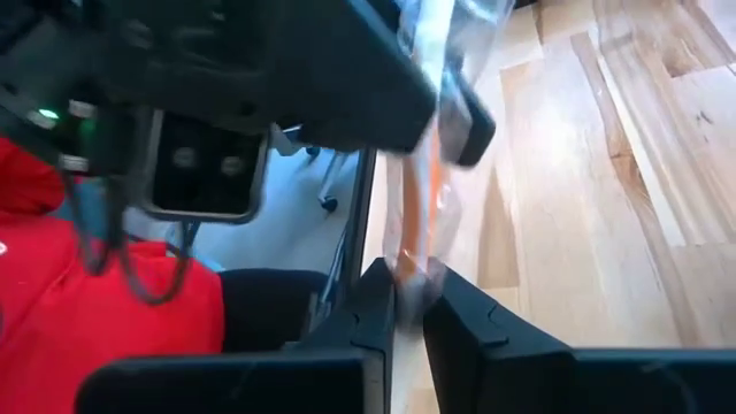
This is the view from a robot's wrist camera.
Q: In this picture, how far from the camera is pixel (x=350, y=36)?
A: It's 68mm away.
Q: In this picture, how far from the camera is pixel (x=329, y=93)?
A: It's 71mm away.
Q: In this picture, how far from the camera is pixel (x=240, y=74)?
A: It's 83mm away.
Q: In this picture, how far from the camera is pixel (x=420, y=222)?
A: It's 84mm away.
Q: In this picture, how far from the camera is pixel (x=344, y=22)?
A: It's 68mm away.
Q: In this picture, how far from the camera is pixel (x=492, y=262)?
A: It's 283mm away.
